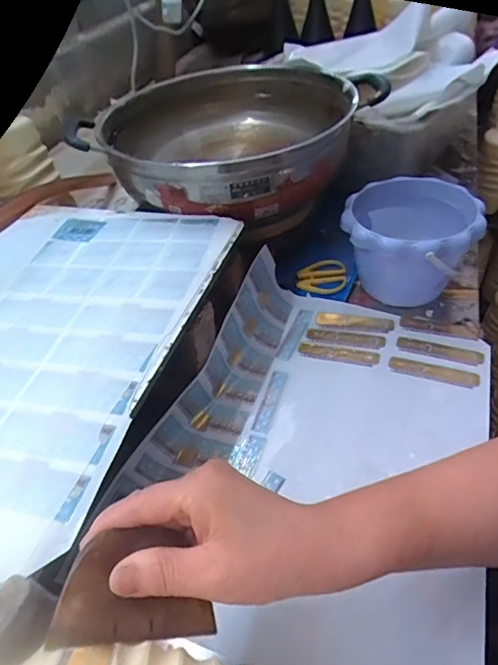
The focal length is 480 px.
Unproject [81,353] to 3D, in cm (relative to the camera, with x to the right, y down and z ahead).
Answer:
(-14.6, 1.9, 41.7)

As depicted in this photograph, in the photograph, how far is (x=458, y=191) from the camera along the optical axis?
55.5 centimetres

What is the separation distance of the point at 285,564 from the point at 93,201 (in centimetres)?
73.0

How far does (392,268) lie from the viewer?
55.4 centimetres

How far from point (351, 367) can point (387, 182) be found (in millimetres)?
241

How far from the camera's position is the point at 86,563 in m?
0.255

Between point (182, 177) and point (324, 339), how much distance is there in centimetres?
24.6

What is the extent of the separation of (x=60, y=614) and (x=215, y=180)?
40.9 cm

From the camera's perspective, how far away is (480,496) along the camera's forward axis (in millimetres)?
305

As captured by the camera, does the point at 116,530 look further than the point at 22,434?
No

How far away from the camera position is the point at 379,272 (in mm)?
577

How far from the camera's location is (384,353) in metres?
0.550

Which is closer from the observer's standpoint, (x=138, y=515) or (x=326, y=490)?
(x=138, y=515)

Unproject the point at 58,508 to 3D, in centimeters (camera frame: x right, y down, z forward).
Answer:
(-12.7, 11.7, 31.8)

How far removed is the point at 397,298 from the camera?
2.022ft

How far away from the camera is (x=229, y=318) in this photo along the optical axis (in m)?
0.516

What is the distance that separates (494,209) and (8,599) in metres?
1.311

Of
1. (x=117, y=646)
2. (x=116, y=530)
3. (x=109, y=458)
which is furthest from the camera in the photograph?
(x=109, y=458)

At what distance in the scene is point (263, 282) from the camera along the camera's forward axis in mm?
573

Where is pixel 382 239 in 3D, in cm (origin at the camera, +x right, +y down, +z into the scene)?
(14.3, -9.9, 51.0)

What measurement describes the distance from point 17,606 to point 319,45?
1160 mm

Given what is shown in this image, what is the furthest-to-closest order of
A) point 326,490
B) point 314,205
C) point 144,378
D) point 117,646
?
point 314,205, point 326,490, point 144,378, point 117,646
